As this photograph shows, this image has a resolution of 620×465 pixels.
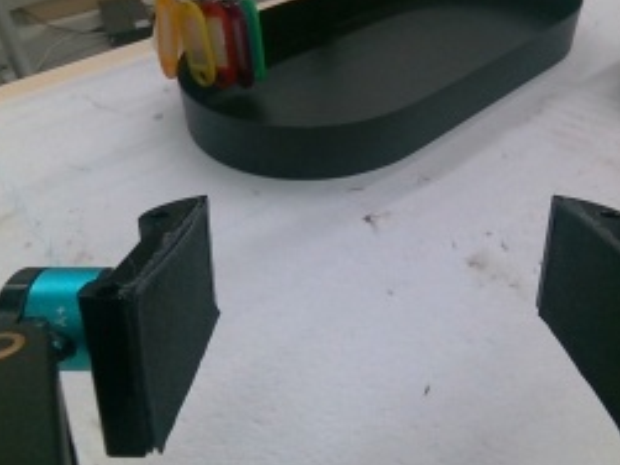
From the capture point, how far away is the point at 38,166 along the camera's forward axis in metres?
0.284

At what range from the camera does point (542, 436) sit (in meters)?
0.157

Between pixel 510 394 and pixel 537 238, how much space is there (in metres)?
0.078

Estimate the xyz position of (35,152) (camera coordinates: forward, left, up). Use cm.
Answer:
(29.6, 14.9, 4.4)

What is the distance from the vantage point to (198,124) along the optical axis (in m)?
0.271

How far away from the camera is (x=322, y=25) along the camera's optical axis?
0.379 m

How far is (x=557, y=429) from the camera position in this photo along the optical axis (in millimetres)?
159

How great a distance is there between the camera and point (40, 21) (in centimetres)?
222.9

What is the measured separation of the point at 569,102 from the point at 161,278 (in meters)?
0.295

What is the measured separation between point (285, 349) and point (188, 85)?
174mm

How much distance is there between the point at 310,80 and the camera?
1.107ft

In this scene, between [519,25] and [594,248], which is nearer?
[594,248]

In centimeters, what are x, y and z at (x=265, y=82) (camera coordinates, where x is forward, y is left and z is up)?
(33.8, 2.8, 9.4)

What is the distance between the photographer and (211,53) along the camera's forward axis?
302 millimetres

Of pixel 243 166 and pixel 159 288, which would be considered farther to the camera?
pixel 243 166

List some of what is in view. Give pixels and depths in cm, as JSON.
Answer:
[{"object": "tray", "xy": [364, 137], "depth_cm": 25.0}, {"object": "key tags", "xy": [211, 35], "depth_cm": 29.7}]

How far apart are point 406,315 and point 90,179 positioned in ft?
0.573

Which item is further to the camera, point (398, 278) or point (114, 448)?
point (398, 278)
